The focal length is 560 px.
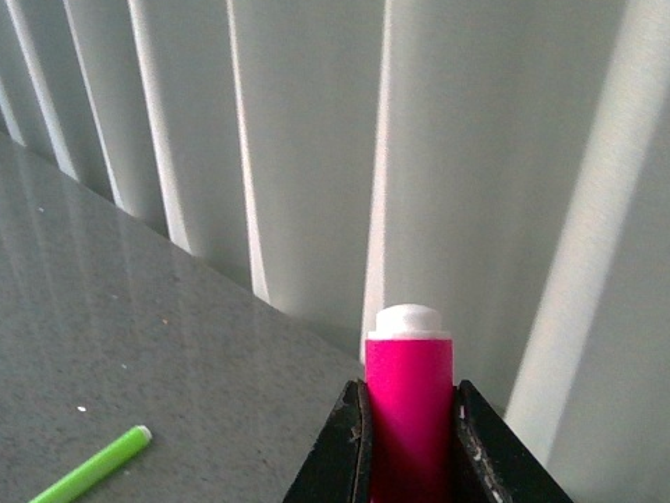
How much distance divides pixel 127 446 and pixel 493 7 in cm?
37.4

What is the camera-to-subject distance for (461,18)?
1.012 ft

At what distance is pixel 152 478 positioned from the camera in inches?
15.16

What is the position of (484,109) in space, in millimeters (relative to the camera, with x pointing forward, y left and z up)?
(340, -91, 87)

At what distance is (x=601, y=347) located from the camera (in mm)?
312

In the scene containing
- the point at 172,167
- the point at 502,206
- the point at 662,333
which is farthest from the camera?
the point at 172,167

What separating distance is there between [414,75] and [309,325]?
0.31m

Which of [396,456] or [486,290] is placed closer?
[396,456]

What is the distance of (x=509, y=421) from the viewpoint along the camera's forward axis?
40.5 centimetres

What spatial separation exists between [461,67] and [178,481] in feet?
1.08

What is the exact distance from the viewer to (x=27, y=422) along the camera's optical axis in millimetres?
430

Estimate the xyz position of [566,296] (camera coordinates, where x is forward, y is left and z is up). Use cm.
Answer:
(31.0, -13.1, -2.5)

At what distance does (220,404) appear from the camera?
44.8 centimetres

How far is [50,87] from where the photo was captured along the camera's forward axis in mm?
777

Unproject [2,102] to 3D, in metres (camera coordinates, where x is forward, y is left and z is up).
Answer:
(0.967, 0.570, 0.255)

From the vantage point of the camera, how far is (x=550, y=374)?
0.34m

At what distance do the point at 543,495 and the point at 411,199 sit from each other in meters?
0.31

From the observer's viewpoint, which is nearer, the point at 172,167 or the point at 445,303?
the point at 445,303

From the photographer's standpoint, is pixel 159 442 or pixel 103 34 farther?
pixel 103 34

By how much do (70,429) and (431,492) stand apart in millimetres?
416

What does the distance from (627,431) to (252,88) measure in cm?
36.7

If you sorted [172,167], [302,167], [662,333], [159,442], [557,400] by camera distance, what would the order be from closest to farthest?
1. [662,333]
2. [557,400]
3. [159,442]
4. [302,167]
5. [172,167]

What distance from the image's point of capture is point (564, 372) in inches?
13.13
